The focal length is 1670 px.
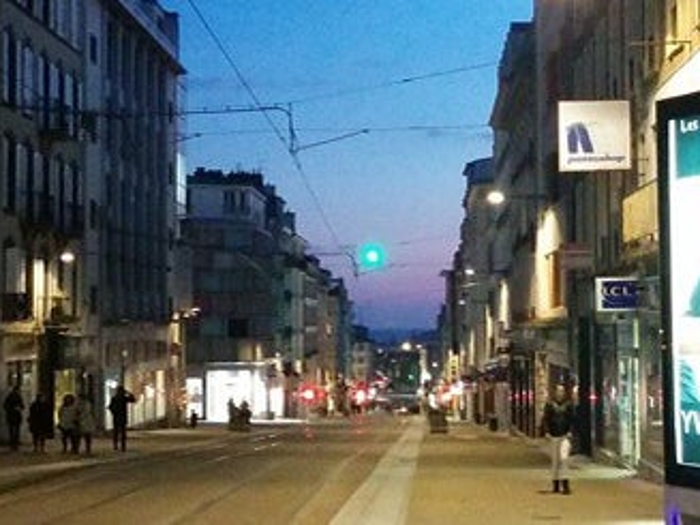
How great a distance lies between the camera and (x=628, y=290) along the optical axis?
25407 mm

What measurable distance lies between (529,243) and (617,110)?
31.5m

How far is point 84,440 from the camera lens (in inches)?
1625

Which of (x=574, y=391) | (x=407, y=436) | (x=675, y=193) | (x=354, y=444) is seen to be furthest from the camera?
(x=407, y=436)

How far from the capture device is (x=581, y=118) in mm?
25855

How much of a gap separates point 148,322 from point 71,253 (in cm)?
1612

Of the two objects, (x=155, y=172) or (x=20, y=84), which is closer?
(x=20, y=84)

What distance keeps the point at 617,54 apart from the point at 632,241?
6.27 m

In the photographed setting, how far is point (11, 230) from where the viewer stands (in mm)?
46037

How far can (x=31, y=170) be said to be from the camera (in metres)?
48.7

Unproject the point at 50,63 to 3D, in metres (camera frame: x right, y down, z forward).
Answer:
(-9.18, -6.11, 50.93)

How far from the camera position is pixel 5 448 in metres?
38.4

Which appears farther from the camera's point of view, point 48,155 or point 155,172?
point 155,172

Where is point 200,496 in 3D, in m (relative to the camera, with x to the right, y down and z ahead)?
(-2.18, 3.39, 24.26)

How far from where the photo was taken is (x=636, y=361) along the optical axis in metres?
28.2

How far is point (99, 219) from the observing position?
58931 mm

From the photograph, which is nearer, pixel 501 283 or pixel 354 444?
pixel 354 444

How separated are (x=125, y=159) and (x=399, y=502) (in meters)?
43.0

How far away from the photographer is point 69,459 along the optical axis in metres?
33.2

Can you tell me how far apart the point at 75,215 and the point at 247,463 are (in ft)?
74.3

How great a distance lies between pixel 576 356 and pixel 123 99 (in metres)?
30.8

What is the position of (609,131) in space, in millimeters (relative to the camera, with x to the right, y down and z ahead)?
(3920, -1980, 25659)

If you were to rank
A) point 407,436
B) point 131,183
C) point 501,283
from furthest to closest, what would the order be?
point 501,283, point 131,183, point 407,436
